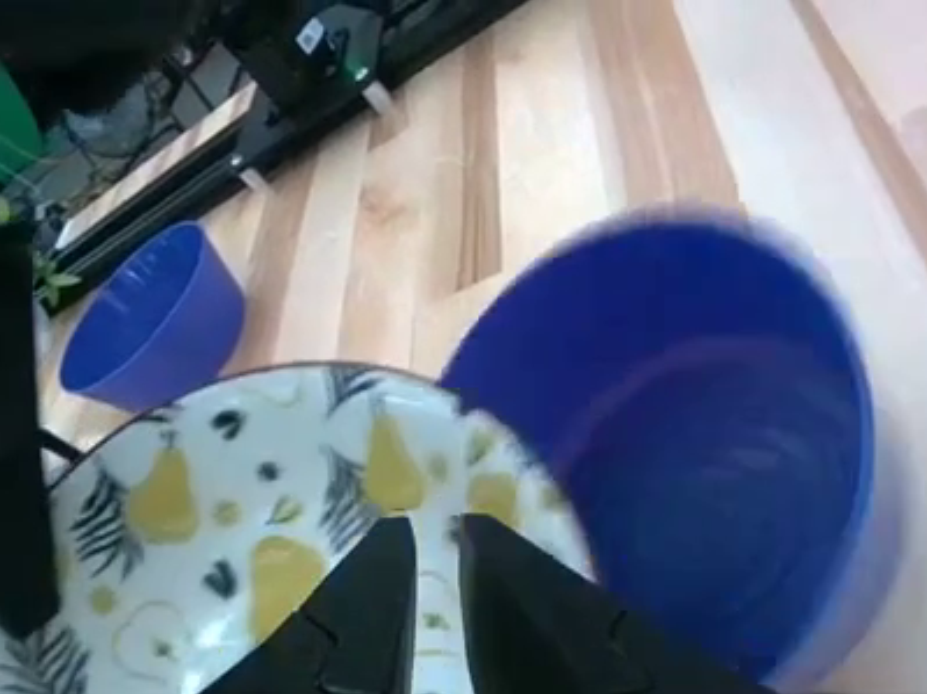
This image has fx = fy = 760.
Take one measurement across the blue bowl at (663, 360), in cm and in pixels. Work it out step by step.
True size ≈ 12.1 cm
Edges: (563, 249), (866, 631)
Size in pixels = √((866 − 563)² + (631 − 249)²) = 488 px
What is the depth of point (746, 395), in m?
0.208
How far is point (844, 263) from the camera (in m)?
0.222
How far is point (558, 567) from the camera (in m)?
0.086
